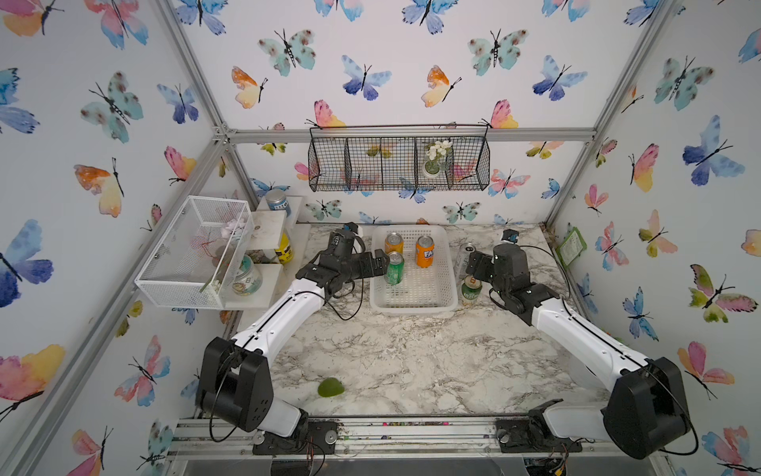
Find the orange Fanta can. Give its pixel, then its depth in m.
(425, 244), 1.016 m
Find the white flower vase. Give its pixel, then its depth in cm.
(438, 153), 90.9 cm
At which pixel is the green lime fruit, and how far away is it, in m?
(333, 385), 0.821 m
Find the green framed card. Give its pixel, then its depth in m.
(574, 244), 1.103 m
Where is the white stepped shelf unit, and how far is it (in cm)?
(291, 224), 102.1 cm
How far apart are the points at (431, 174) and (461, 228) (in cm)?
33.7
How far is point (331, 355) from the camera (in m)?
0.892
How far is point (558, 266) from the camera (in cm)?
110.0
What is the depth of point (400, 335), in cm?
93.1
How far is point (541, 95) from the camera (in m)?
0.889
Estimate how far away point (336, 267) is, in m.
0.649
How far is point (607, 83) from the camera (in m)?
0.865
